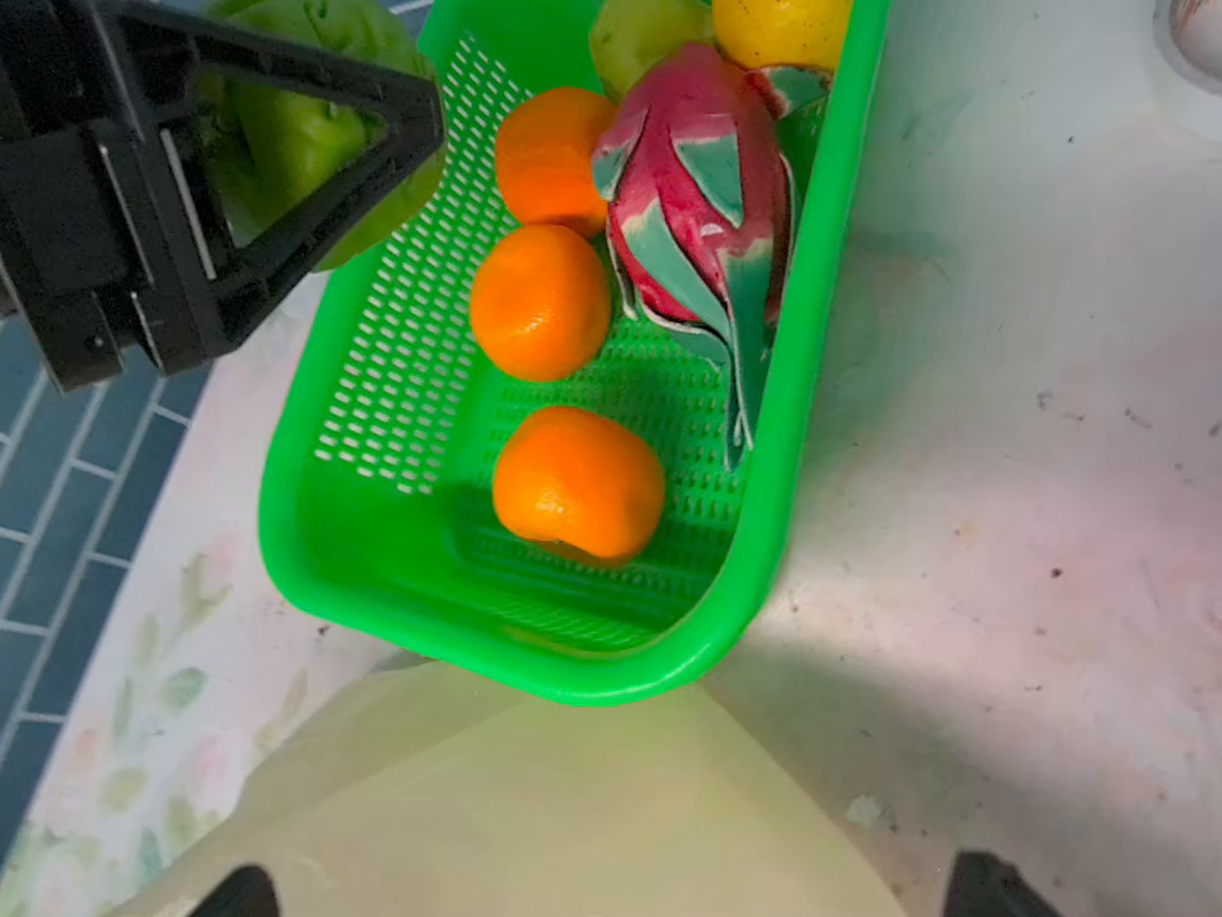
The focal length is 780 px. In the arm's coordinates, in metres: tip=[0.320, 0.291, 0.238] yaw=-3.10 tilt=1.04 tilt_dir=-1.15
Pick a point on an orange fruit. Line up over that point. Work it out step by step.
Orange fruit: at (578, 484)
Where the gripper would land: (948, 882)
Gap right in the picture ~ -0.103 m
Gap up in the picture ~ 0.137 m
Picture right, in the arm's axes = (cos(yaw), sin(yaw)) = (cos(-3.10), sin(-3.10)) = (-0.999, -0.042)
Picture up, in the arm's axes = (-sin(yaw), cos(yaw)) = (0.042, -0.999)
Move = gap right * picture right + gap up * picture up = -0.103 * (-0.999, -0.042) + 0.137 * (0.042, -0.999) = (0.109, -0.133) m
Goal = tip + move = (0.320, 0.291) + (0.109, -0.133) = (0.429, 0.158) m
Length of the move = sqrt(0.109**2 + (-0.133)**2) = 0.172 m
Lined up already (within 0.02 m)? 0.172 >= 0.02, so no
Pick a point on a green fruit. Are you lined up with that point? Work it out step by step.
Green fruit: at (655, 14)
Where the gripper would land: (948, 882)
Gap right in the picture ~ -0.051 m
Gap up in the picture ~ 0.362 m
Picture right, in the arm's axes = (cos(yaw), sin(yaw)) = (cos(-3.10), sin(-3.10)) = (-0.999, -0.042)
Picture up, in the arm's axes = (-sin(yaw), cos(yaw)) = (0.042, -0.999)
Move = gap right * picture right + gap up * picture up = -0.051 * (-0.999, -0.042) + 0.362 * (0.042, -0.999) = (0.066, -0.359) m
Goal = tip + move = (0.320, 0.291) + (0.066, -0.359) = (0.386, -0.068) m
Length of the move = sqrt(0.066**2 + (-0.359)**2) = 0.365 m
Lined up (within 0.02 m)? 0.365 >= 0.02, so no
